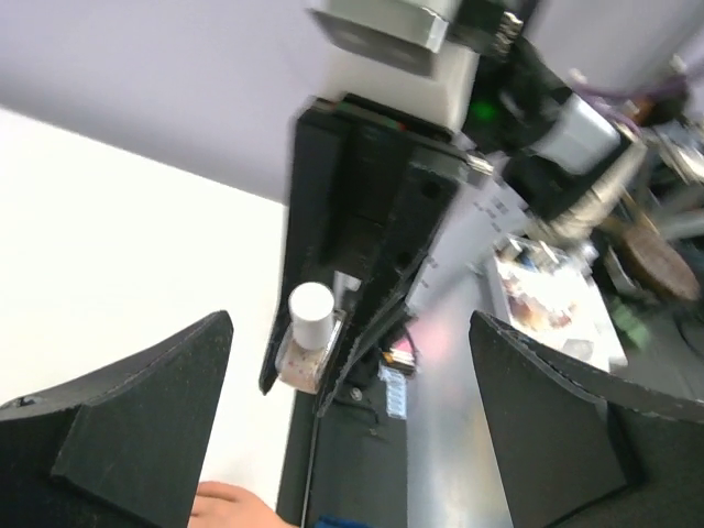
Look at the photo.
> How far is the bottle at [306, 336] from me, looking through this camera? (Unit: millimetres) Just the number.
171
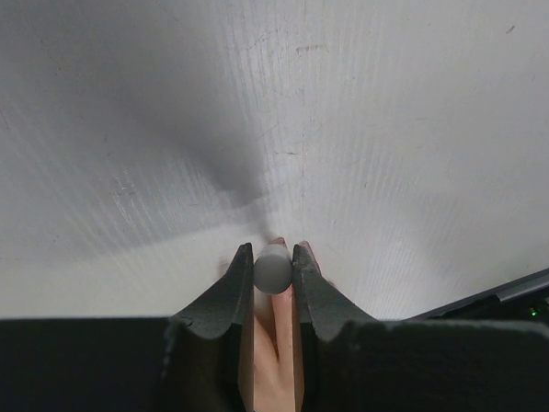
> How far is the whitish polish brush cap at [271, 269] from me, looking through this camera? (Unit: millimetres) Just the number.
127
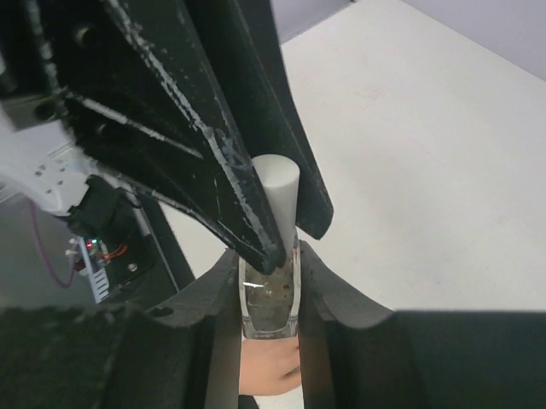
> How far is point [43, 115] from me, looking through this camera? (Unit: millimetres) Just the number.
105
